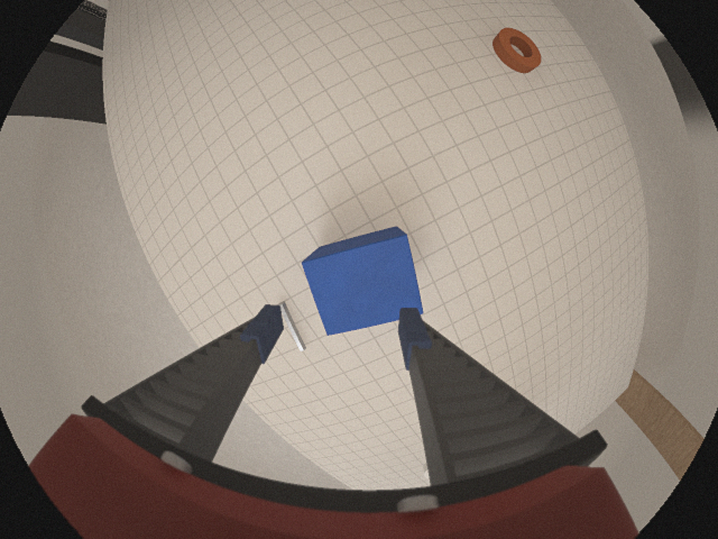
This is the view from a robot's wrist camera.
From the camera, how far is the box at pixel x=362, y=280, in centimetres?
17.2
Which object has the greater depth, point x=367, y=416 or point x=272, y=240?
point x=367, y=416
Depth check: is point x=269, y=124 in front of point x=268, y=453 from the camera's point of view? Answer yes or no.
Yes
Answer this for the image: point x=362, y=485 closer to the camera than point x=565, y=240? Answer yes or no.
No
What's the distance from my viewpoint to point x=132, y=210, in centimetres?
23.0
